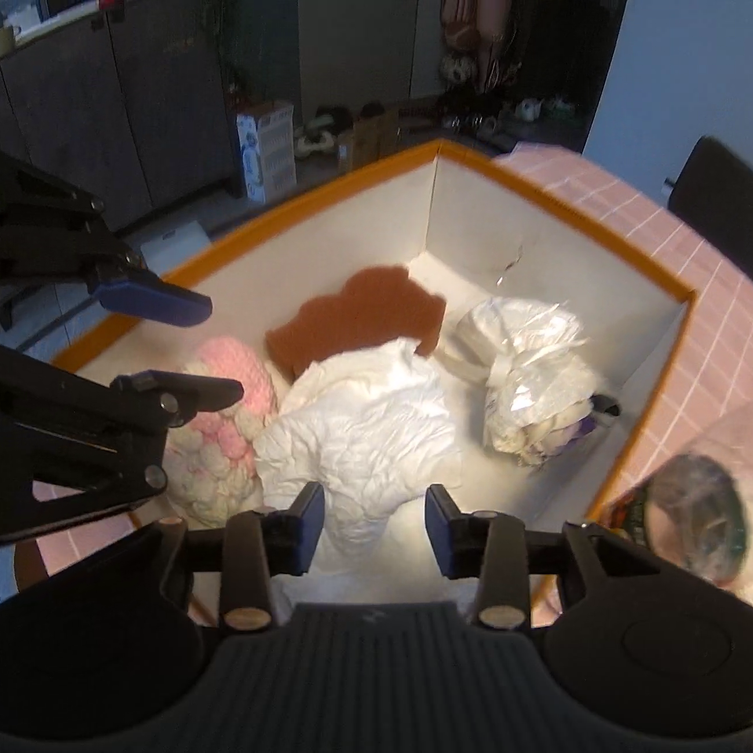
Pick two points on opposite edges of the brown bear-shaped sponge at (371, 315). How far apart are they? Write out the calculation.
Real size ≈ 12.9 cm
Edge pixels: (265, 336), (446, 302)
Size in the image = √((446 − 265)² + (336 − 302)²) = 184 px
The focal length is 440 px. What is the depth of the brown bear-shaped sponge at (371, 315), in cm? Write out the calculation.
Depth = focal length × real size / size in the image = 440 × 12.9 / 184 = 30.8 cm
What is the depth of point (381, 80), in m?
2.008
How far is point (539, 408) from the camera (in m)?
0.236
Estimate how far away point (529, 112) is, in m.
2.363
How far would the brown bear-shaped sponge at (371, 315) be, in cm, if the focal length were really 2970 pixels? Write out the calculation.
Depth = focal length × real size / size in the image = 2970 × 12.9 / 184 = 208.2 cm
